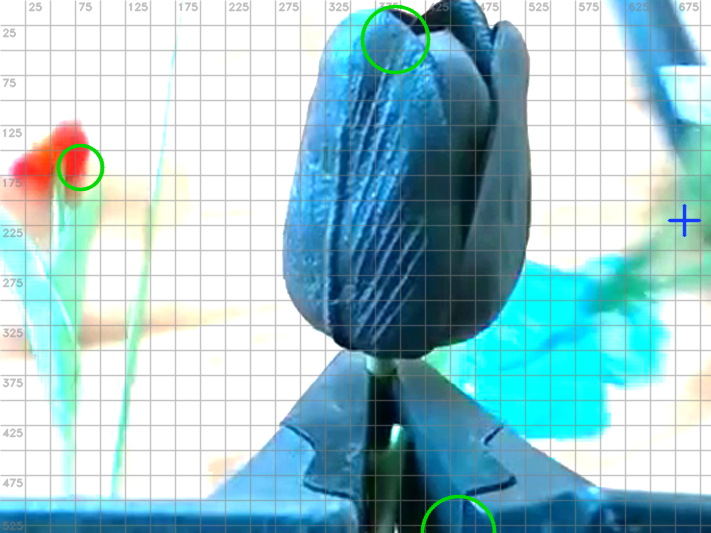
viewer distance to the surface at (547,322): 22.5cm
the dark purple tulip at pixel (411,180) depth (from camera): 8.1cm
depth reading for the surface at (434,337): 8.8cm
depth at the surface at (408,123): 8.1cm
